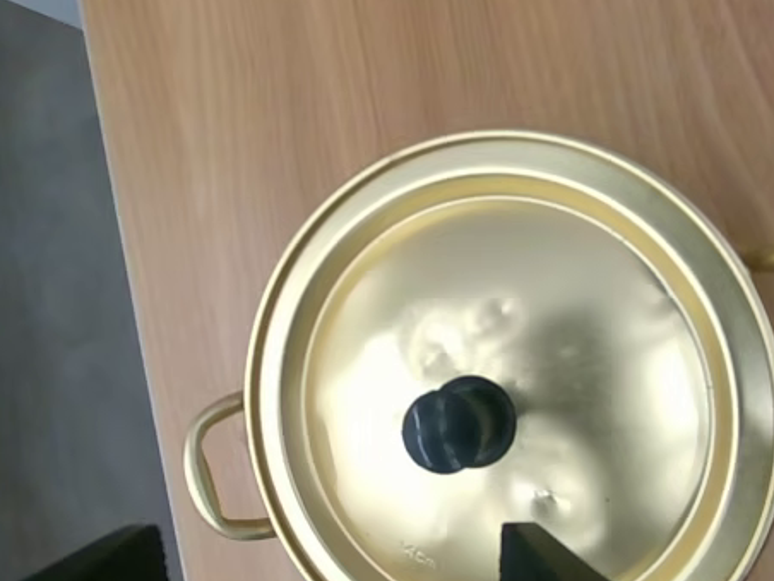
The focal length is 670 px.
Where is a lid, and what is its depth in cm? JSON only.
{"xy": [512, 400], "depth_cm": 20.1}
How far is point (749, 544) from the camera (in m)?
0.172
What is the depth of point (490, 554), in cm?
20.8
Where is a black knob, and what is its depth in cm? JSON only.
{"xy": [459, 429], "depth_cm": 17.8}
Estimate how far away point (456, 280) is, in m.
0.212
